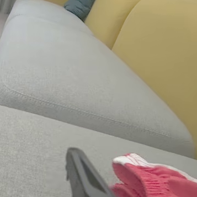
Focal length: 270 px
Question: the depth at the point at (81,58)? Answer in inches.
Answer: about 37.6 inches

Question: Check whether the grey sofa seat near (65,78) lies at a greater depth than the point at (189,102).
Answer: no

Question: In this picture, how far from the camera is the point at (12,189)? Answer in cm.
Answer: about 25.6 centimeters

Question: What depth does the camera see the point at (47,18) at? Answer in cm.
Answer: about 166.2 centimeters

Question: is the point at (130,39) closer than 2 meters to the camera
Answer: yes

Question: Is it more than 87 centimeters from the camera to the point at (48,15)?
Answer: yes

